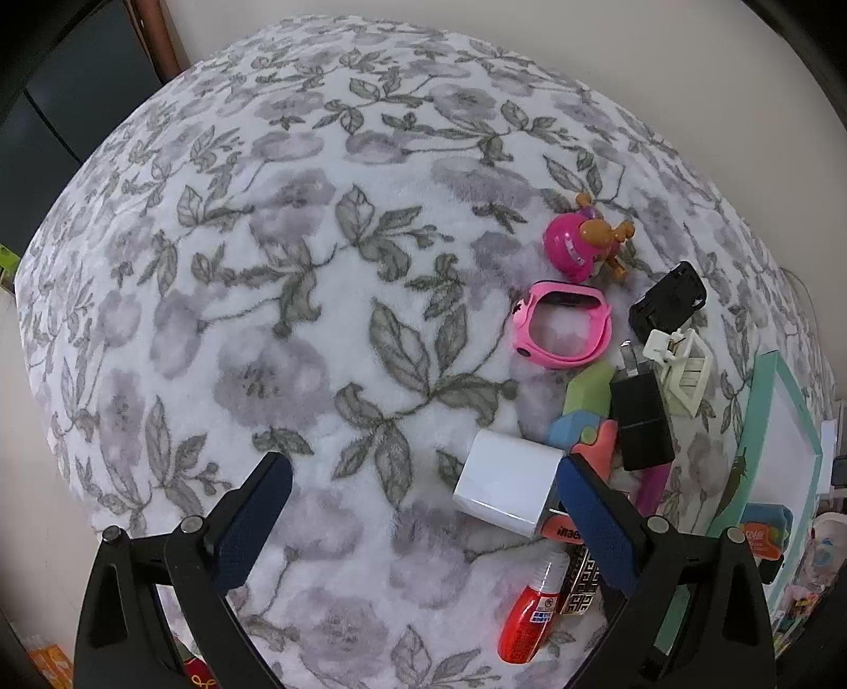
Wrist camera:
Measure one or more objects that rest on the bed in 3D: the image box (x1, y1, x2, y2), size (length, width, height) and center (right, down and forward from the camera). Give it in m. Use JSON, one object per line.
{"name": "black plastic part", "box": [610, 369, 675, 471], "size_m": [0.052, 0.024, 0.043], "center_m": [0.111, 0.042, 0.149]}
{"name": "pink toy figure", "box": [543, 193, 635, 283], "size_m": [0.069, 0.052, 0.043], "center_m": [0.104, -0.063, 0.178]}
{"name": "pink wristband", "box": [512, 280, 611, 369], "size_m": [0.064, 0.046, 0.016], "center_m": [0.081, -0.011, 0.176]}

